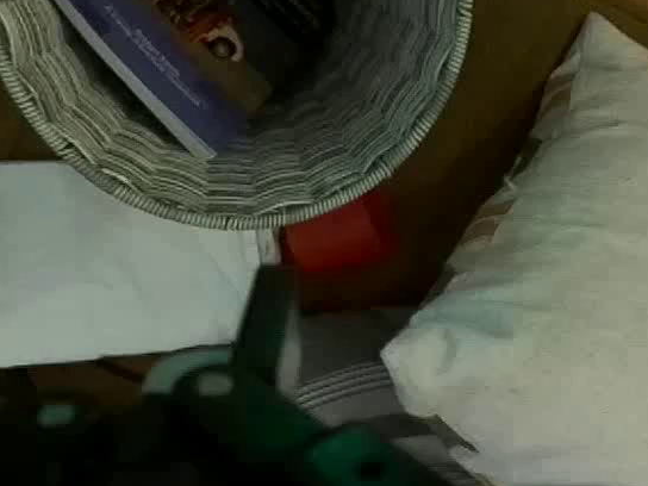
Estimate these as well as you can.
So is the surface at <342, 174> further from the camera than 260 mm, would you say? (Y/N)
Y.
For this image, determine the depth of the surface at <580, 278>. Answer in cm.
57.1 cm.
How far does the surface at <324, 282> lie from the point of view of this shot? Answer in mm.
824 mm.
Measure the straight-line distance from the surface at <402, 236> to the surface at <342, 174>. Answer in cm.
27.4 cm.
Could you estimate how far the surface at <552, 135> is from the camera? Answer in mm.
722 mm.
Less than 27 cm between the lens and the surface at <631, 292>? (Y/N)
N.
